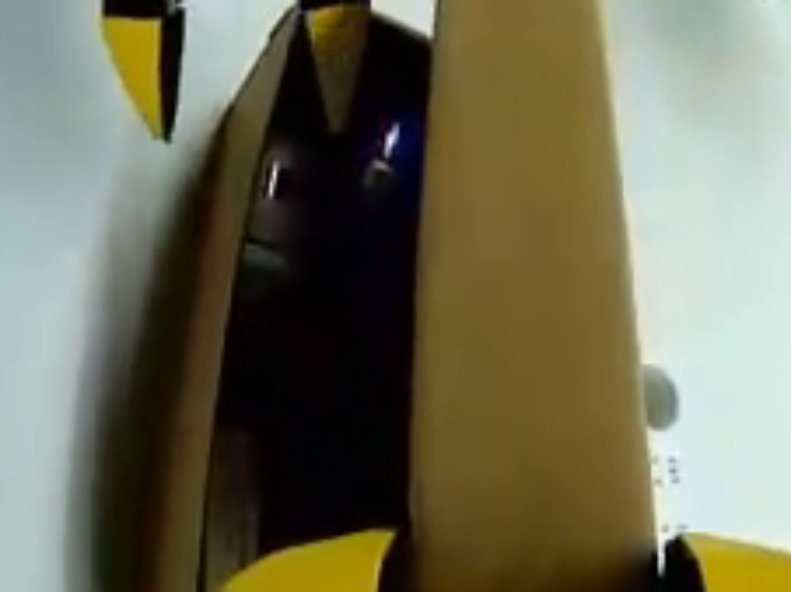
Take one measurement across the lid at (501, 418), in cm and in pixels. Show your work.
Physical size ≈ 4.0 cm
Opposite edges: (410, 422), (644, 412)
Size in the image = √((644 − 410)² + (422 − 412)²) = 234 px
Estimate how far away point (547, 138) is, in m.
0.153
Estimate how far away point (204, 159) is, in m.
0.318
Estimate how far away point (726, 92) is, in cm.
66.8
